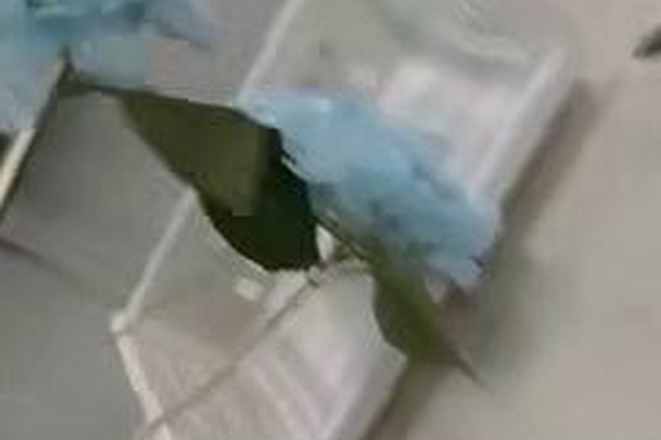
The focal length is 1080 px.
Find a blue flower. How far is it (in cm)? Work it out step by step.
Pixel: (356, 168)
Edge pixels: (340, 226), (399, 124)
Size in pixels = sqrt((399 - 340)**2 + (226 - 124)**2) = 118 px
True size ~ 7.0 cm
Distance from the camera = focal length * true size / size in pixels = 1080 * 7.0 / 118 = 64.1 cm
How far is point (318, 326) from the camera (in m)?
0.831
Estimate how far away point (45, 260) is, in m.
2.514
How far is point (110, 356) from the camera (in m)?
2.686
